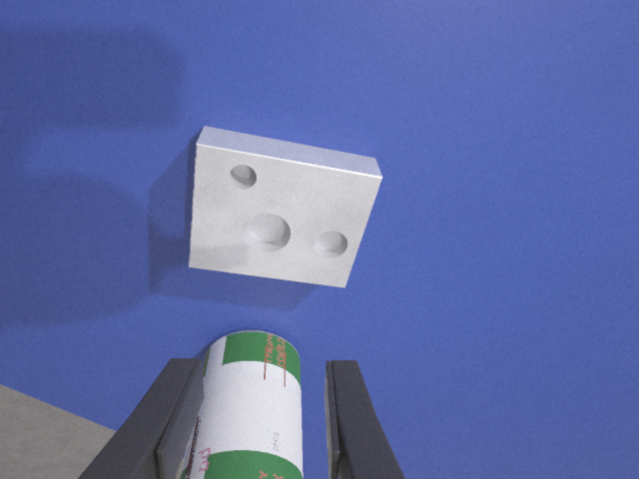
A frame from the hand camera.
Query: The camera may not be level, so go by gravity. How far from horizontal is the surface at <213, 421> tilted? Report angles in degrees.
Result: Roughly 90°
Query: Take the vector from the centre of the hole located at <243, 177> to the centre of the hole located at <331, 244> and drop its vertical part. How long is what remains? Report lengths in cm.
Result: Roughly 5.7 cm
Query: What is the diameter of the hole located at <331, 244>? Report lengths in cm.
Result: Roughly 1.7 cm
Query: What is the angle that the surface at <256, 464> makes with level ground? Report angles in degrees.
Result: Roughly 90°
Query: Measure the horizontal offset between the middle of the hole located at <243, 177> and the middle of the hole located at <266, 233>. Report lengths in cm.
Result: Roughly 3.3 cm
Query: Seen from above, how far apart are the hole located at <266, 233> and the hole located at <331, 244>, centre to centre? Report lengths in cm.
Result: Roughly 3.4 cm
